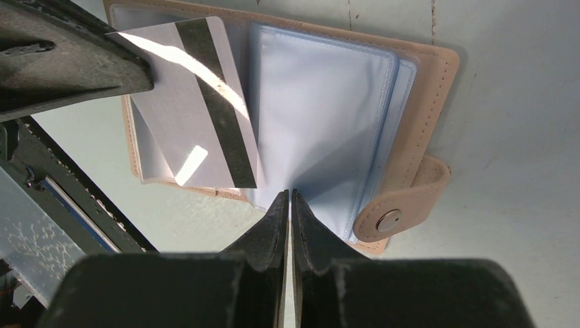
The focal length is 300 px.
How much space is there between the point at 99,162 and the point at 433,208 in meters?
0.252

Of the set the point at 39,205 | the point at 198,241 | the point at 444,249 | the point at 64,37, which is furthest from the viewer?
the point at 39,205

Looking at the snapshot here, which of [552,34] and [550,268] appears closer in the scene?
[552,34]

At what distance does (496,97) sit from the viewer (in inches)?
3.99

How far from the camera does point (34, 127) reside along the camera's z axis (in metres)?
0.266

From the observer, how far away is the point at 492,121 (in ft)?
0.345

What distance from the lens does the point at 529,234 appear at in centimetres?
11.8

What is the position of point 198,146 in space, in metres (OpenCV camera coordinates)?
(-0.047, -0.009, 0.147)

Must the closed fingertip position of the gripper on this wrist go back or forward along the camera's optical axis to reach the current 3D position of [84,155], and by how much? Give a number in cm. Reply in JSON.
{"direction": "forward", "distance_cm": 10.0}

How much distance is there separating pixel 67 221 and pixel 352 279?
1.288 ft

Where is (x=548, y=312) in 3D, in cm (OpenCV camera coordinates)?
(11.4, 6.6, 13.0)

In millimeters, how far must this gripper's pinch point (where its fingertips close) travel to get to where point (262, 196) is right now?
18

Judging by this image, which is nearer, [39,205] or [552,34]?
[552,34]

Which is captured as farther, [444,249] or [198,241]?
[198,241]

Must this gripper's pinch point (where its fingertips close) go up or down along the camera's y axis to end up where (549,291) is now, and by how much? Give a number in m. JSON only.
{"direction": "down", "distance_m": 0.038}

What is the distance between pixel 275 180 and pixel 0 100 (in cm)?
12.1

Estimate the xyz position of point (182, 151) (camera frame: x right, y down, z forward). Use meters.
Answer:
(-0.056, -0.006, 0.150)

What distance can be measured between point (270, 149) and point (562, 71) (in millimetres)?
111

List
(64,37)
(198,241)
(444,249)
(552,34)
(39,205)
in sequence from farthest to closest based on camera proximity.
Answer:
(39,205) > (198,241) > (444,249) > (64,37) > (552,34)

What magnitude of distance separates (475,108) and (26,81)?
17.6 centimetres

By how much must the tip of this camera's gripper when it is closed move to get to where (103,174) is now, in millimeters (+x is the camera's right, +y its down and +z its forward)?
(-160, -8, 101)

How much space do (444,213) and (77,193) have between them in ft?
1.051

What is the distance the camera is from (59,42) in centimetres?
10.9

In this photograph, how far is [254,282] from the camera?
4.1 cm

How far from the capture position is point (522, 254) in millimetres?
123

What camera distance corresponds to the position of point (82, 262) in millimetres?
33

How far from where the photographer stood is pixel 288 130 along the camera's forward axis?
13.4cm
